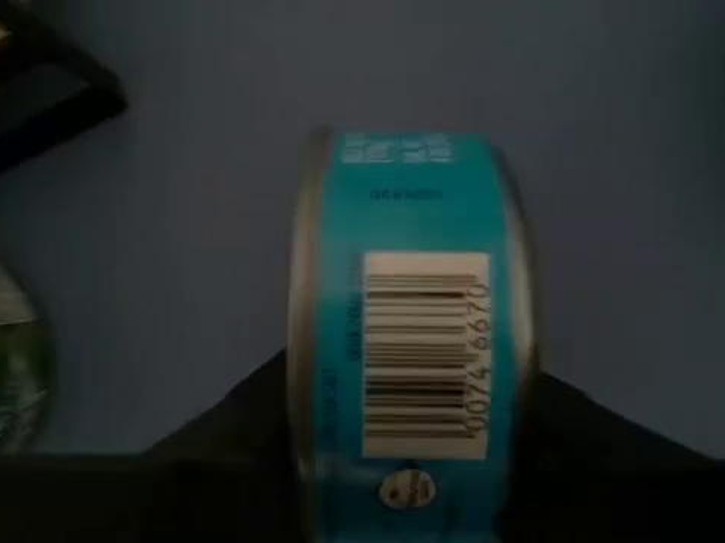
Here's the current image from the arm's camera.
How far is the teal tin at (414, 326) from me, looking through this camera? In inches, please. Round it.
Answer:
approximately 3 in
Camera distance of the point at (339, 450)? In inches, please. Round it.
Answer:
approximately 3 in
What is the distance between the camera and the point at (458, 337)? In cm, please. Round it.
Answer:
approximately 7 cm
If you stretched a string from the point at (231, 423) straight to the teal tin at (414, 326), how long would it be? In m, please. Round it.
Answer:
approximately 0.03 m
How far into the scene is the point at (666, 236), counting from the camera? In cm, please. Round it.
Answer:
approximately 15 cm
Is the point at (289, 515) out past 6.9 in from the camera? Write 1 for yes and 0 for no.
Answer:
0
